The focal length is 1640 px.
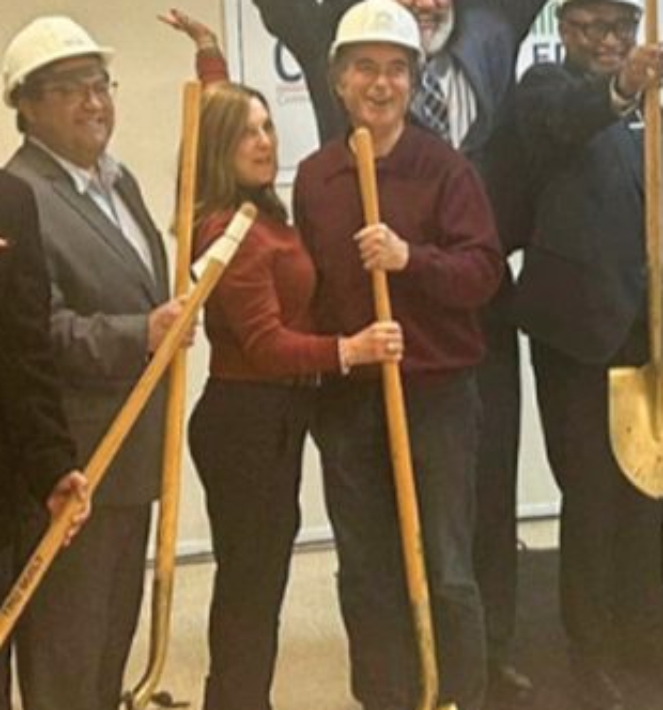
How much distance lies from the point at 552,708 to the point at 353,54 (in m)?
1.52

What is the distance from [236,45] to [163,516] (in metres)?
2.37

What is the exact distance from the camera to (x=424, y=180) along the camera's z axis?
316 centimetres

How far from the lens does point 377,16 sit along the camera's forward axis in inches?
122

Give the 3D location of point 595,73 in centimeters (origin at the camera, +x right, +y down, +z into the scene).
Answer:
(56, -60, 349)

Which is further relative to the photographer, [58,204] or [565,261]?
[565,261]

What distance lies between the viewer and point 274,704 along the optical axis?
383cm

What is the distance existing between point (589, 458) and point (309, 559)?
5.60ft

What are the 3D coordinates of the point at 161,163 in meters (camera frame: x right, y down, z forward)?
(-0.52, -0.58, 5.02)

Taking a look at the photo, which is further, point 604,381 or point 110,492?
point 604,381

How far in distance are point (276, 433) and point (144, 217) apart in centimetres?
47

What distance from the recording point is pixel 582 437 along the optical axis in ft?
11.8

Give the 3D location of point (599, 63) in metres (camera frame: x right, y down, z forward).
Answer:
(0.58, -0.63, 3.50)

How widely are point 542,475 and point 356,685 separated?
209 cm

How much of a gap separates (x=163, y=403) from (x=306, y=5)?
3.05ft

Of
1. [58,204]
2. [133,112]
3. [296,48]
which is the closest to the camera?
[58,204]

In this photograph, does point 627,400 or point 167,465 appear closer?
point 167,465

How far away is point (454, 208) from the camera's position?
315 cm

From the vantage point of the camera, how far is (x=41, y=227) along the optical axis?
2.85 metres

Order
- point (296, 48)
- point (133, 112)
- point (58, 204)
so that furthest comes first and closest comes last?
point (133, 112)
point (296, 48)
point (58, 204)

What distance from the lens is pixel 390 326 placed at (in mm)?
2987

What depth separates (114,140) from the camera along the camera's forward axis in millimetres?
4961

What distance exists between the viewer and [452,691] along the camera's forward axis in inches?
129
